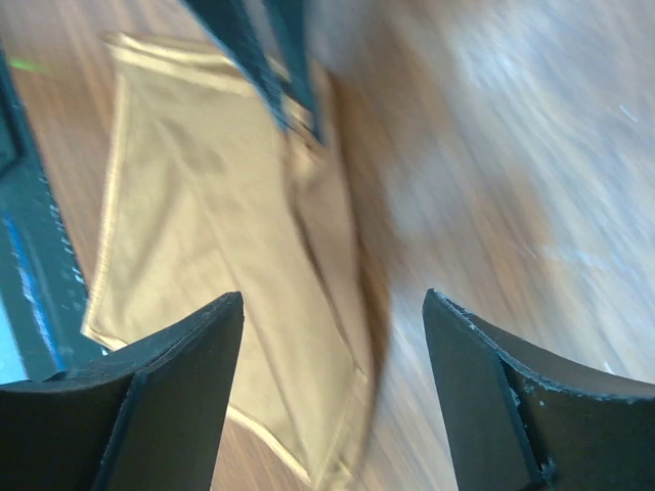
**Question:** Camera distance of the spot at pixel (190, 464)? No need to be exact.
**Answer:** Around 10 centimeters.

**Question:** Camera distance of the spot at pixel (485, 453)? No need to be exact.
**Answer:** Around 9 centimeters.

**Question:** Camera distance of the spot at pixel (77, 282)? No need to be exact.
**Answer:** Around 34 centimeters.

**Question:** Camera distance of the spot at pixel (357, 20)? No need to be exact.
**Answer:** Around 22 centimeters.

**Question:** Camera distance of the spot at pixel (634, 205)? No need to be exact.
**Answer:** Around 18 centimeters.

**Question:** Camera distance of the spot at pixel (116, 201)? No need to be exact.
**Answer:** Around 31 centimeters.

